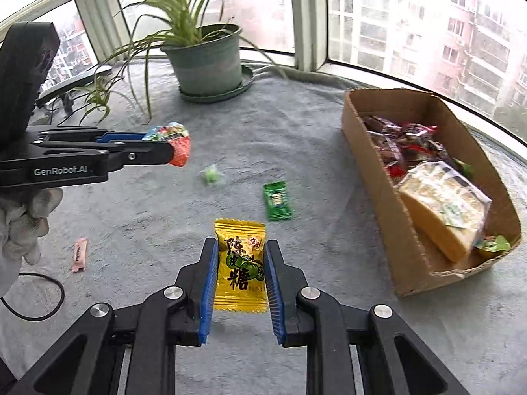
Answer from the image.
- Estimate the distance from the camera to the pink stick packet at (80,254).
- 0.251 m
- The yellow candy packet at (241,265) is how far from the camera?
- 0.114 m
- Teleop here, how wide is the green packet at (277,201) so I can set the jaws?
- 0.026 m
- Which of these is closer to the viewer: the green packet at (277,201) or the cardboard box at (414,251)?
- the cardboard box
